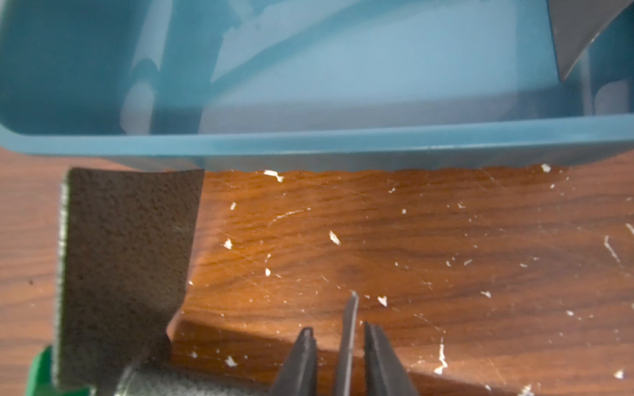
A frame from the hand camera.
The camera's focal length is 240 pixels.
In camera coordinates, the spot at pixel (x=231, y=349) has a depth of 15 centimeters.
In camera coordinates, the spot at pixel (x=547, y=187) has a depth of 12 centimeters.
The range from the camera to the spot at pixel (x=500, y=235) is 12 centimeters.
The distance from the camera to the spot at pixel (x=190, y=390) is 13 centimeters.
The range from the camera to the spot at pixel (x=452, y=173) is 14 centimeters.
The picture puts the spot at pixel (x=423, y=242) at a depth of 13 centimeters.
